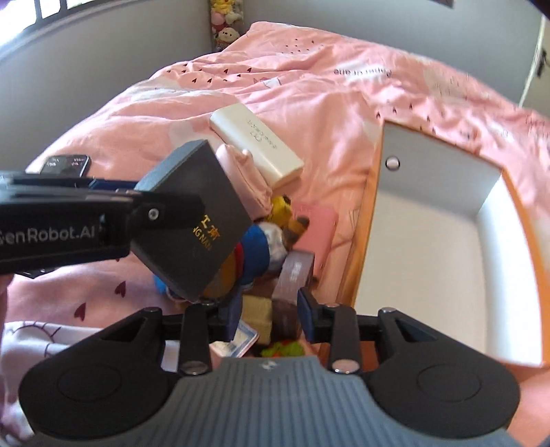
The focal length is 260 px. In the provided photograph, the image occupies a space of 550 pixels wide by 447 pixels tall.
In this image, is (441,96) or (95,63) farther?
(95,63)

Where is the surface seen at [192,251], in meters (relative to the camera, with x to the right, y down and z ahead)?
(-0.045, 0.011, 0.140)

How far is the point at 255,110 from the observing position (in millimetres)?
411

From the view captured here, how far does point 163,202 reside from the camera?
11.0cm

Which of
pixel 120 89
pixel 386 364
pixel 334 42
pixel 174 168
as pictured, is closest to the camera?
pixel 386 364

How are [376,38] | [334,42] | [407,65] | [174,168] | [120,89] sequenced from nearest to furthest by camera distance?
[174,168] < [407,65] < [334,42] < [120,89] < [376,38]

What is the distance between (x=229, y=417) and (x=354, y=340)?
1.76 inches

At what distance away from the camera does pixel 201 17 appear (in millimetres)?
1450

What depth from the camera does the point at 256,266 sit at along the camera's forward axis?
0.745ft

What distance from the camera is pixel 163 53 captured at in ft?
4.437

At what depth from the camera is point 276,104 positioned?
16.61 inches

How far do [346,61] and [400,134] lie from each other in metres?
0.519

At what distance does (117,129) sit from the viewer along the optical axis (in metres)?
0.267

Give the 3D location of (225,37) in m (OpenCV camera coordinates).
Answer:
(-0.373, -1.571, 1.638)

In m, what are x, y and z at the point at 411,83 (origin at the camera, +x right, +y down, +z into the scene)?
(0.432, -0.456, 0.611)

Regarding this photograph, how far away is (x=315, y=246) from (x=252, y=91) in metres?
0.409

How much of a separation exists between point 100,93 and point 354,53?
52.54 inches

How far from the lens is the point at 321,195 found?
0.361m

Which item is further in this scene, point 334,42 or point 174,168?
point 334,42

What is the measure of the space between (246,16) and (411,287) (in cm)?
231.6

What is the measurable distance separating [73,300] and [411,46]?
221.4 centimetres

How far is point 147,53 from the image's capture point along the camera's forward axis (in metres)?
1.233

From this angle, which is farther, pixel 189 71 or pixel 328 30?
pixel 328 30
